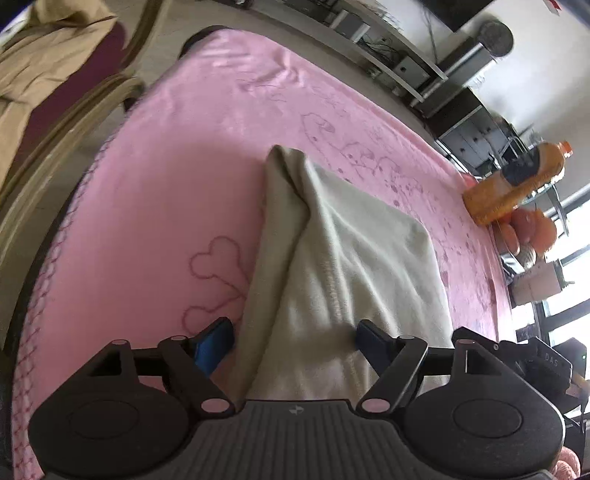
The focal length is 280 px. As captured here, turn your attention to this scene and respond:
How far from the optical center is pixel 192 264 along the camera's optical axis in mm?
157

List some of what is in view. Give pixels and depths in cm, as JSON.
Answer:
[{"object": "pink blanket", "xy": [166, 192], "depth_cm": 16.5}, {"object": "orange bottle", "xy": [516, 181], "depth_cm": 40.4}, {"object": "cream-white garment", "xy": [343, 259], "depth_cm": 16.7}]

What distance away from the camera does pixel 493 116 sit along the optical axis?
193.8 cm

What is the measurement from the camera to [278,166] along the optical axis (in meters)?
0.207

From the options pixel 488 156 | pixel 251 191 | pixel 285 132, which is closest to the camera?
pixel 251 191

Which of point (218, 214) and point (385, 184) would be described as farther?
point (385, 184)

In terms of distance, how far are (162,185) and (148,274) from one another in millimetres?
65

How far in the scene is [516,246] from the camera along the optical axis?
48.9 centimetres

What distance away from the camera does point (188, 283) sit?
0.495 ft

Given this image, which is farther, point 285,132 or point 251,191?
point 285,132

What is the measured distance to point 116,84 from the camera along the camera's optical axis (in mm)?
164

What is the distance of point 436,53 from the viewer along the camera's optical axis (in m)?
1.611

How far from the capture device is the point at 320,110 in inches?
12.82

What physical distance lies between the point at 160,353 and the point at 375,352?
0.305 feet

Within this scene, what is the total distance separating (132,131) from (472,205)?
23.63 inches

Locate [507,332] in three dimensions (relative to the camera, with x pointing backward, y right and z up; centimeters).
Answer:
(-40.9, 41.2, -14.1)

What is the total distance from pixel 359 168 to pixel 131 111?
9.86 inches

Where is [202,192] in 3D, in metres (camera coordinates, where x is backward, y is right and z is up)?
(-0.180, -0.067, 0.048)
